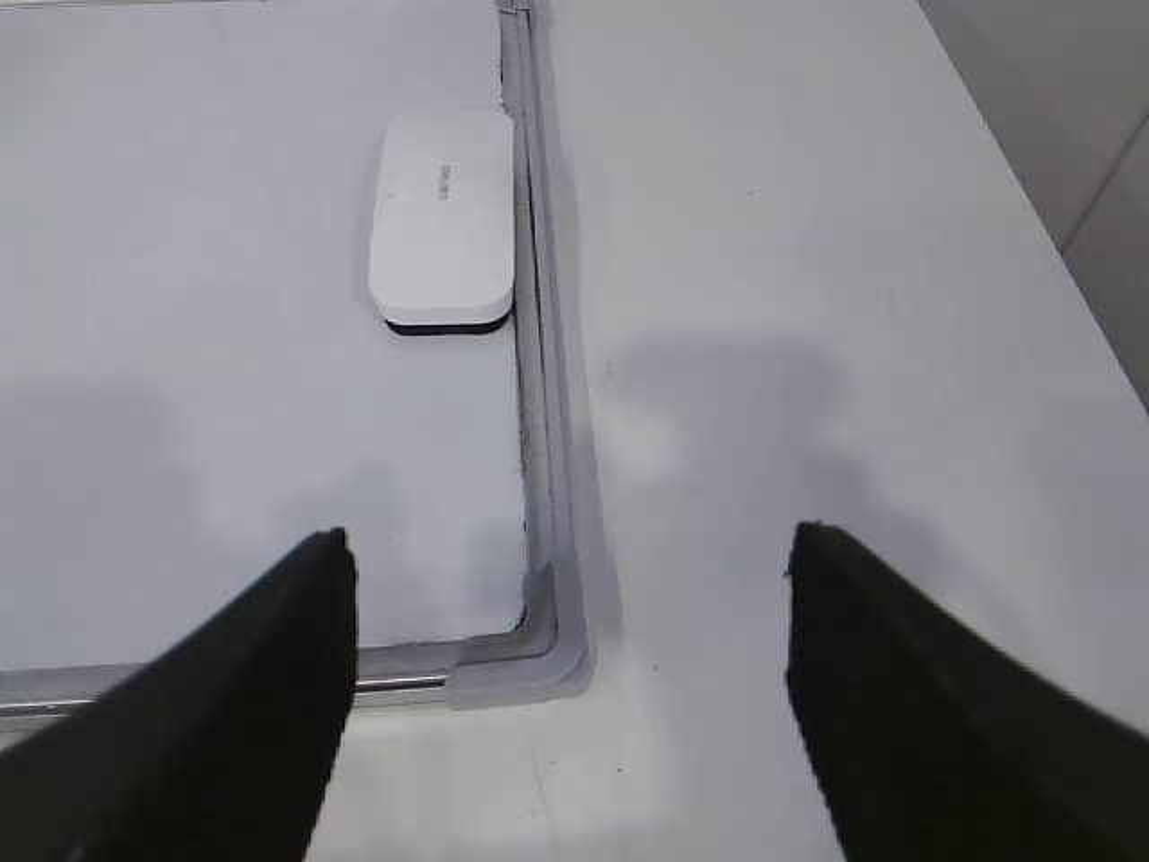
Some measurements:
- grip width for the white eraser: 2.4 inches
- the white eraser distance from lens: 15.4 inches
